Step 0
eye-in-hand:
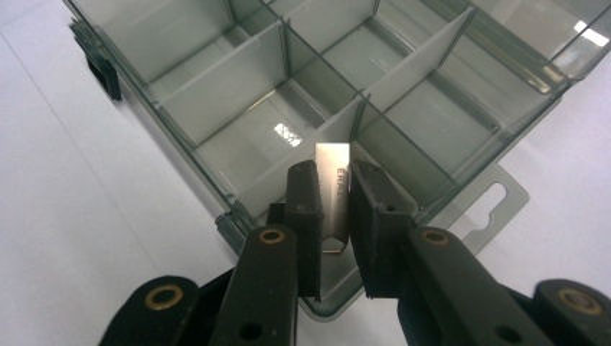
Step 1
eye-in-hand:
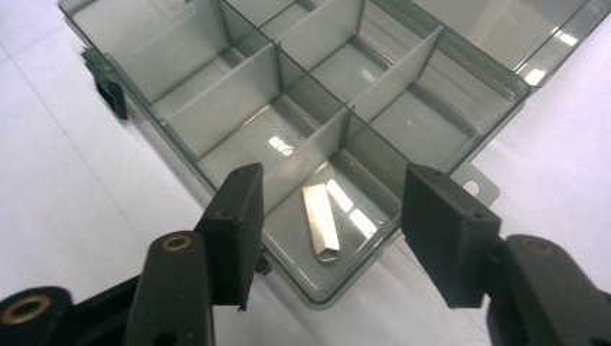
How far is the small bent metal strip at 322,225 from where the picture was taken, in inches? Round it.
Approximately 6 in.
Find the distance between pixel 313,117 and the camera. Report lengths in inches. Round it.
Approximately 7 in.
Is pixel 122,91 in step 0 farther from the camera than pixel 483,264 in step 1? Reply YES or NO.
YES.
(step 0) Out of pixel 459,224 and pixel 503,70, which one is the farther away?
Pixel 503,70.
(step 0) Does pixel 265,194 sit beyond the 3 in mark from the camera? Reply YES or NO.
YES.
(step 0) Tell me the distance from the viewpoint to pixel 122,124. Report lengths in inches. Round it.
Approximately 6 in.
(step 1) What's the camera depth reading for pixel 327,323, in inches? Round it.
Approximately 6 in.
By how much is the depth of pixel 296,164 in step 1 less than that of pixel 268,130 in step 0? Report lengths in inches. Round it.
1 in.
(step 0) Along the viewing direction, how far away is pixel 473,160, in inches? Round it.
Approximately 6 in.
